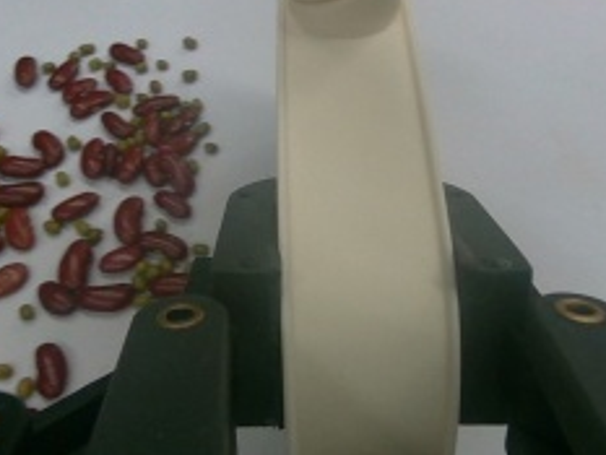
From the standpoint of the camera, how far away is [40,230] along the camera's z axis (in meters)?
0.178

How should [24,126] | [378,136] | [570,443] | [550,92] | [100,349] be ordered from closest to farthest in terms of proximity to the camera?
[570,443]
[378,136]
[100,349]
[24,126]
[550,92]

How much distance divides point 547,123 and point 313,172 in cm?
16.8

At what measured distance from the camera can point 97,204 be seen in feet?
0.605

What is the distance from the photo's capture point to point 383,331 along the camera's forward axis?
3.07 inches

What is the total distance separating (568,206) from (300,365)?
6.15 inches

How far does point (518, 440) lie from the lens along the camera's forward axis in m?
0.077

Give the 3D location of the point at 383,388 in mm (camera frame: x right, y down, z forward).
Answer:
(11, 22, 77)

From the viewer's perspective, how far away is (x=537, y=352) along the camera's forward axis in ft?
0.232

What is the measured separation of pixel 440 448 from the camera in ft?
0.254

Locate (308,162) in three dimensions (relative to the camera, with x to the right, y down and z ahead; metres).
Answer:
(0.001, -0.010, 0.089)

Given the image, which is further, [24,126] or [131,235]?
[24,126]

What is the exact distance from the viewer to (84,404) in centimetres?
6.9

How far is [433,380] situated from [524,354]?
1.3 centimetres

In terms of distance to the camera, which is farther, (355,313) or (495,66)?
(495,66)

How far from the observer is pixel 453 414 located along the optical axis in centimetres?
7.7

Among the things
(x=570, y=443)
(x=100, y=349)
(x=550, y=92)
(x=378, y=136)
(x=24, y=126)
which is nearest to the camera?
(x=570, y=443)

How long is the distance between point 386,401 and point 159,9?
0.718ft

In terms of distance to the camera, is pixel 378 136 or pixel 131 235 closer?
pixel 378 136

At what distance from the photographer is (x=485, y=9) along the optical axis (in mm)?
266

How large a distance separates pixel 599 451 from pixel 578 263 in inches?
5.73

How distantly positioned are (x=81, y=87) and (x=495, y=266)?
18.1 centimetres

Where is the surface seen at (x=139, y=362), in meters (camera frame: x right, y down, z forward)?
(-0.019, 0.016, 0.065)
